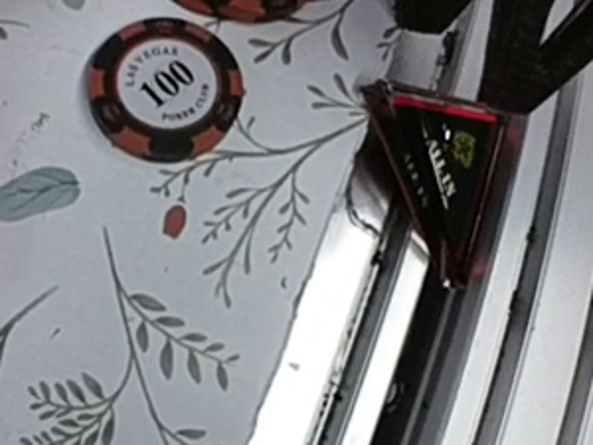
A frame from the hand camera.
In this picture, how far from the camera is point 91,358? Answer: 14.9 cm
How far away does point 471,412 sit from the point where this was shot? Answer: 17.7 cm
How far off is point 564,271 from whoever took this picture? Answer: 19.8 cm
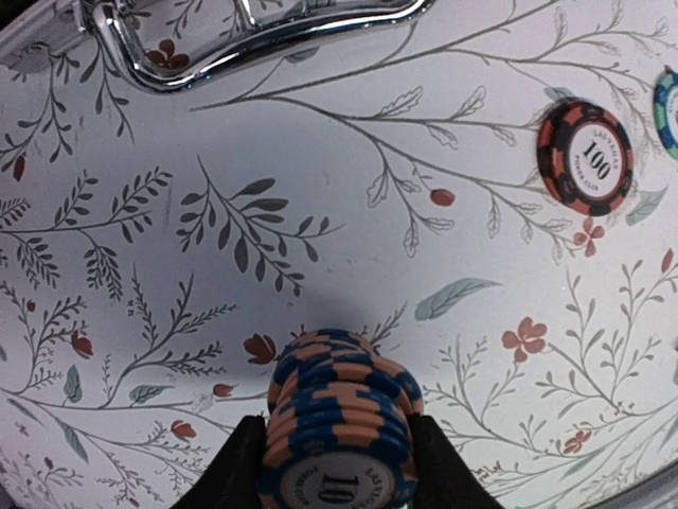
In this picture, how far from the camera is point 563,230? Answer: 11.2 cm
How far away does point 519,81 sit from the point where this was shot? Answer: 10.2 cm
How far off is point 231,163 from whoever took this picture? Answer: 10.9 cm
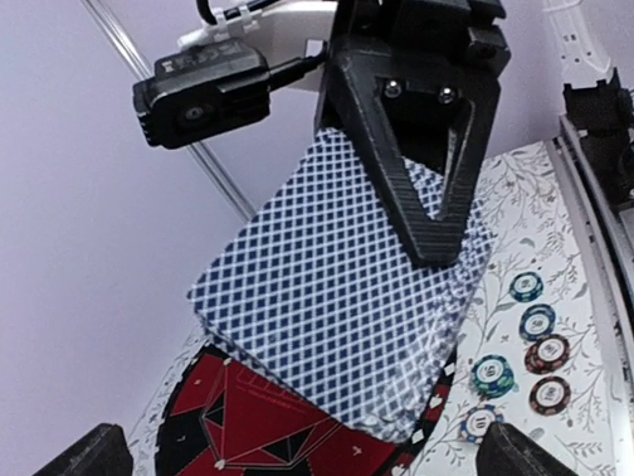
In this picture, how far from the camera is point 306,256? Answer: 12.7 cm
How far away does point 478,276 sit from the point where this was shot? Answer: 14.0 cm
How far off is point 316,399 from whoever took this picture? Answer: 11.0 cm
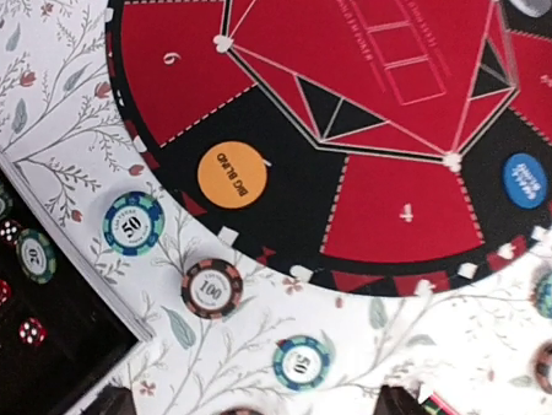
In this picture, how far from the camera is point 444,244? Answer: 30.5 cm
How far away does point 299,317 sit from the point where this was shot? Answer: 28.8 cm
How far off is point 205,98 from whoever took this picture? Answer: 30.6 cm
